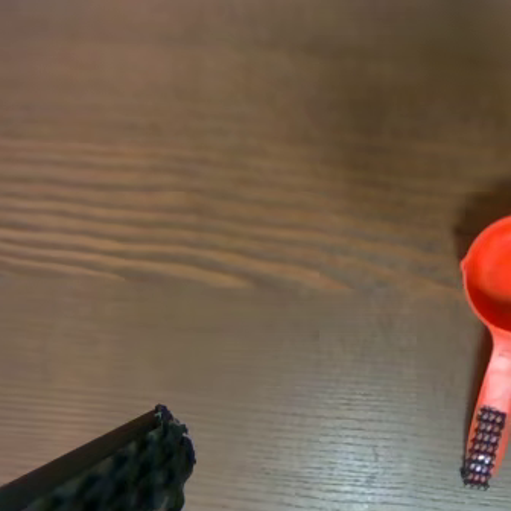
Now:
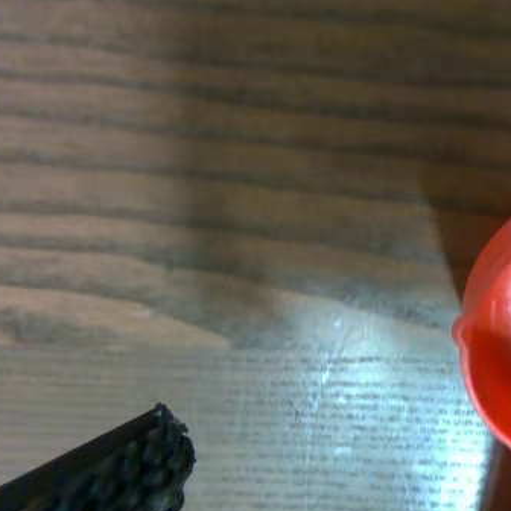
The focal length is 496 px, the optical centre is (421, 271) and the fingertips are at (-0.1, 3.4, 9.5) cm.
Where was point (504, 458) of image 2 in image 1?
[482, 341]
